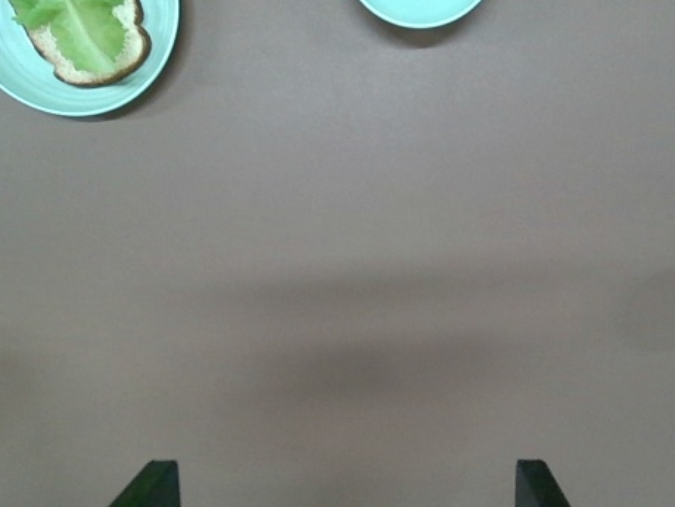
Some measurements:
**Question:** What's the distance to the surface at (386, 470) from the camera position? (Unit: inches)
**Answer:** The depth is 23.9 in.

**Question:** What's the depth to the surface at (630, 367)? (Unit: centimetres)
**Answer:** 56.5 cm from the camera.

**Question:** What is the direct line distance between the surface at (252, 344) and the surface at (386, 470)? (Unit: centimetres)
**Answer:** roughly 19.8 cm

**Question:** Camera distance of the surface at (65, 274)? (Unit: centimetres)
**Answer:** The camera is 59.4 cm from the surface at (65, 274).

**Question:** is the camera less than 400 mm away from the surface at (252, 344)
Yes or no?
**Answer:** No

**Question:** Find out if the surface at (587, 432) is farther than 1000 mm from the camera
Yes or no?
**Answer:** No

